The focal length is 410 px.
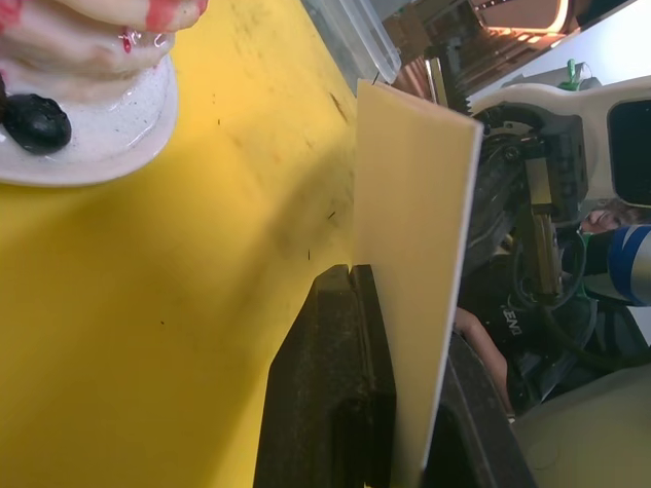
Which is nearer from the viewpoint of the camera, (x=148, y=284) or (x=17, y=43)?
(x=17, y=43)

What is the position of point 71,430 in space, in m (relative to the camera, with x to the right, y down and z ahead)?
(-0.054, 0.040, 0.086)

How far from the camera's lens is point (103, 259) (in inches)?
4.26

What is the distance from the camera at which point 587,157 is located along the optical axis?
0.157 metres

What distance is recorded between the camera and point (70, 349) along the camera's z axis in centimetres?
9.2

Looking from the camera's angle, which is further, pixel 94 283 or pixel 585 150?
pixel 585 150

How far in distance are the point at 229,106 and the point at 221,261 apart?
89mm

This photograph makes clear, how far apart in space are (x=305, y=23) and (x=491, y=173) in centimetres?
30.0

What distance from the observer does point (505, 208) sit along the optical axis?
16.0 cm

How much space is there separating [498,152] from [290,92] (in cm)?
16.1

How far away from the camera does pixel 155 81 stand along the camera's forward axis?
0.456 feet

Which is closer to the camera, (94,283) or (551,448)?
(94,283)

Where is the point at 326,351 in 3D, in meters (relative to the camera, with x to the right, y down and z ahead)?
(0.000, 0.017, 0.063)

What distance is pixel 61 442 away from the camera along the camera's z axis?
0.273 feet

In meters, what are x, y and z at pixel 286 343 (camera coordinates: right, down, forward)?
(-0.007, 0.017, 0.069)

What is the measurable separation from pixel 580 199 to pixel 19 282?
183 millimetres

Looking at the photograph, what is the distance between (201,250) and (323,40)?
1.244ft

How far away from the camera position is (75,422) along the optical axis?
0.087 m

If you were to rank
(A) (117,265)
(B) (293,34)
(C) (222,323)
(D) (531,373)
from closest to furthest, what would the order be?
(A) (117,265) < (C) (222,323) < (B) (293,34) < (D) (531,373)

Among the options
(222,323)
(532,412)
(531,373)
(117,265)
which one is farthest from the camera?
(531,373)

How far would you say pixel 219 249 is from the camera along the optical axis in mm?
148

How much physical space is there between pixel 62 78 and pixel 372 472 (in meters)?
0.112

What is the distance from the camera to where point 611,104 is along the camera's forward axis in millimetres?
147
